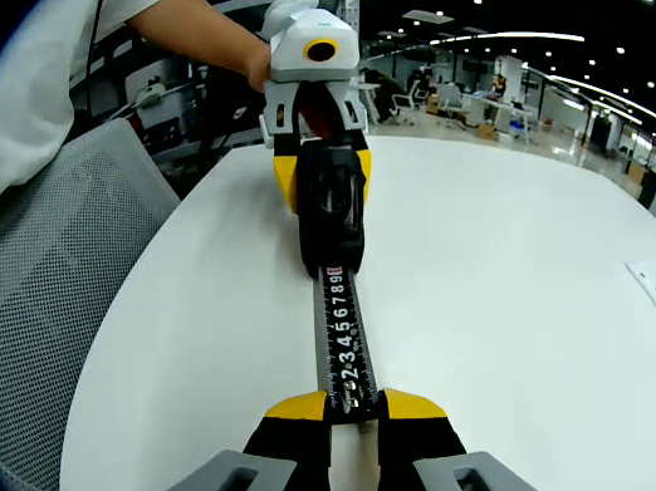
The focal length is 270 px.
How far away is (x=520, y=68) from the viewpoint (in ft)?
11.354

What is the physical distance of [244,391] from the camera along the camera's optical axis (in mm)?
124

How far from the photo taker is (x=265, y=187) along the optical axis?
13.29 inches

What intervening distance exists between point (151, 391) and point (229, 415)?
58mm

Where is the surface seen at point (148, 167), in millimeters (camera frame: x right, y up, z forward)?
(-251, 109, 297)

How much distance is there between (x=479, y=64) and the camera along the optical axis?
4.018 m

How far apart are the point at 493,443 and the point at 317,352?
111mm

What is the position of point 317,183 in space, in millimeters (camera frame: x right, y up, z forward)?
(-8, 41, 173)

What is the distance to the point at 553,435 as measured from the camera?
0.250 ft

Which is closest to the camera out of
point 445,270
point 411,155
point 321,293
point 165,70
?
point 321,293

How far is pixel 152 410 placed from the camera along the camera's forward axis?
0.109 metres

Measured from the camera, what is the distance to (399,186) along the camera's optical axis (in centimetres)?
30.4

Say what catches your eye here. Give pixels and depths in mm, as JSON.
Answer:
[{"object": "case", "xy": [332, 206], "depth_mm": 172}, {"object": "blade", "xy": [339, 335], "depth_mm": 135}]

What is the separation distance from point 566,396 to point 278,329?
18.9 cm

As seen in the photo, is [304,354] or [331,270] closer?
[304,354]

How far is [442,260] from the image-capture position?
0.198 metres

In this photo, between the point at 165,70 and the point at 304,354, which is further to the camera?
the point at 165,70

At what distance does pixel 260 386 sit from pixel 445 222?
0.212m
